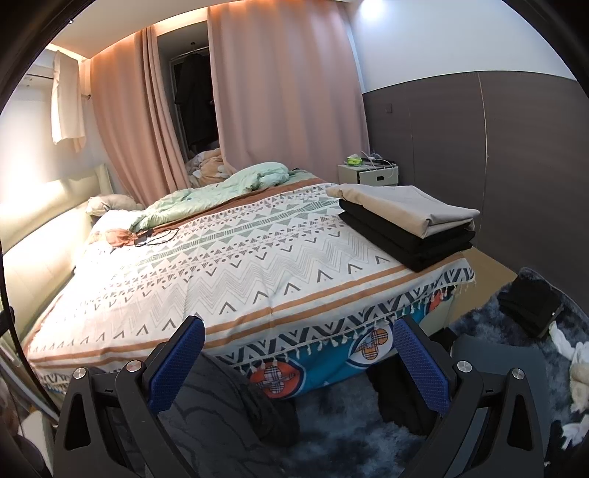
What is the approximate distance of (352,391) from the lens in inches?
26.73

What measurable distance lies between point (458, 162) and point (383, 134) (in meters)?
0.913

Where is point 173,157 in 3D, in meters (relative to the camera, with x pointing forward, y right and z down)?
(1.688, -1.109, -0.871)

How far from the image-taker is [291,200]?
45.79 inches

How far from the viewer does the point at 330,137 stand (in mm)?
1927

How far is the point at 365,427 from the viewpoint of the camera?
54.9cm

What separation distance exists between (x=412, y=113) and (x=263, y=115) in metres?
1.268

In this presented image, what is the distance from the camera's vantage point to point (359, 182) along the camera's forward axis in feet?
5.804

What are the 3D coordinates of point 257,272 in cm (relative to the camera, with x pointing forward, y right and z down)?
(63.0, -11.3, 5.1)

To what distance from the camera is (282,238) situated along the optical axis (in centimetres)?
79.3

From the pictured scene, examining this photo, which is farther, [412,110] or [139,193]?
[139,193]

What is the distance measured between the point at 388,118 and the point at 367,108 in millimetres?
364

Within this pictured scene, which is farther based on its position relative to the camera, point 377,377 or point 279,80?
point 279,80

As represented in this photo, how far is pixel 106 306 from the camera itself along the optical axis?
1.895 ft

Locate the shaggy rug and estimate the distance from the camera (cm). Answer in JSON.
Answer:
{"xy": [342, 441], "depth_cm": 52.5}

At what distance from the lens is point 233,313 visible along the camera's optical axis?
50.0cm

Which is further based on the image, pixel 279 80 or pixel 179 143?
pixel 179 143

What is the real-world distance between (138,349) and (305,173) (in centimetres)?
172.5
